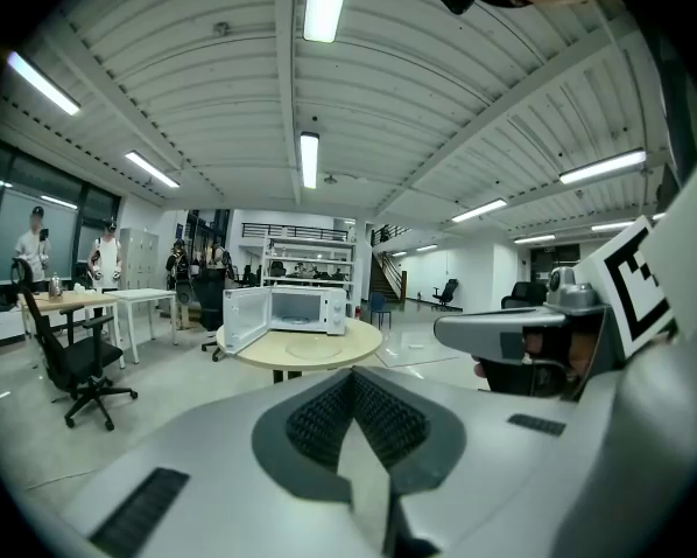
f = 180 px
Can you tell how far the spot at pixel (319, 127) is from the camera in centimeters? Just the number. 177
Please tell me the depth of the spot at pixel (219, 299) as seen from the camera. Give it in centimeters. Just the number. 210
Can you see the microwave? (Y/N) Y.
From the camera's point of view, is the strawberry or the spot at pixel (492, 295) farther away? Strawberry not visible.
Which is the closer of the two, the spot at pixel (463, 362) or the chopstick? Not in view.
